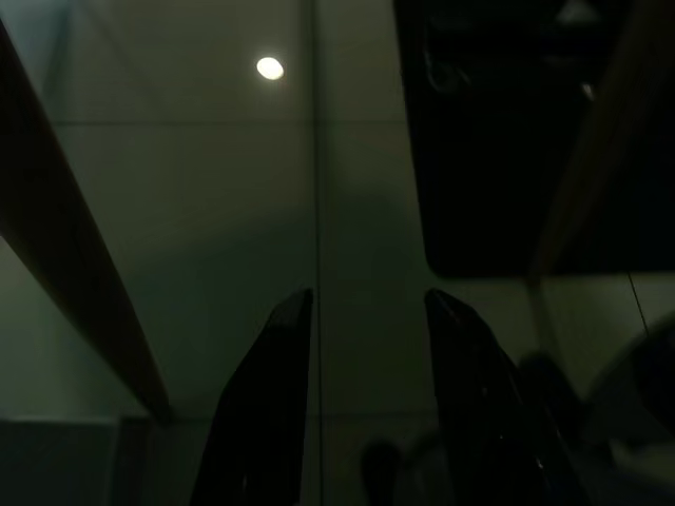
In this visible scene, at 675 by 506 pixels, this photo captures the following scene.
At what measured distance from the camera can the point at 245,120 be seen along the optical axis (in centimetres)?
82.7

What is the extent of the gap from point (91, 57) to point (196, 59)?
0.706 ft

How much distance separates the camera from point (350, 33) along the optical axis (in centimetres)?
89.0

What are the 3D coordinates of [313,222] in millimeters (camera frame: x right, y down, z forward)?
(-42, -60, 767)

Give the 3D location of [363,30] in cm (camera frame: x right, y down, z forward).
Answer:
(5.7, -48.4, 89.3)

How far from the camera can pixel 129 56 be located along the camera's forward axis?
2.805 feet

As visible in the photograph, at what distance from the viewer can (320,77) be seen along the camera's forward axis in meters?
0.853

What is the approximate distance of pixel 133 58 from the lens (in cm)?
85.4

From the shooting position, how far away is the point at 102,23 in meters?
0.873

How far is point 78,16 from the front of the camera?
2.871ft

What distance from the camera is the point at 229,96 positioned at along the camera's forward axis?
84.0 centimetres

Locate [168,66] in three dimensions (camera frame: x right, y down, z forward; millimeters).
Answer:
(-345, -387, 852)

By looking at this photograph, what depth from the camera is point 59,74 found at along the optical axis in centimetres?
83.8

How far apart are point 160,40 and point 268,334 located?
0.976 metres
